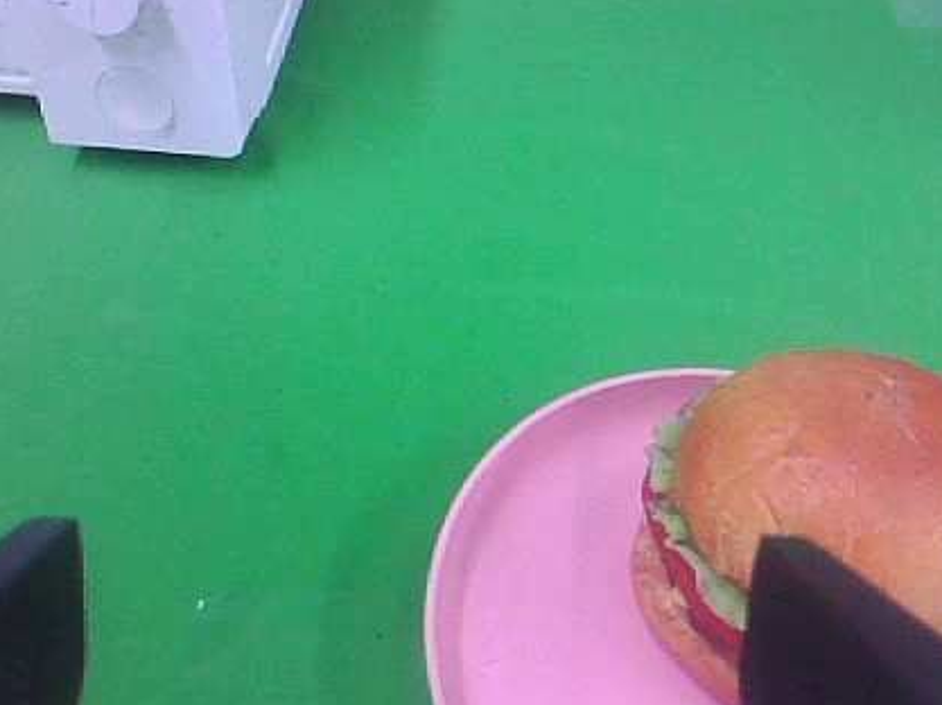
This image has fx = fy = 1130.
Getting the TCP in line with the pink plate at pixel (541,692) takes 1.7 in to the right and 7.2 in down.
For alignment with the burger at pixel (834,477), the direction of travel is right.
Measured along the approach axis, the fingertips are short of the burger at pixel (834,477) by 7.4 in.
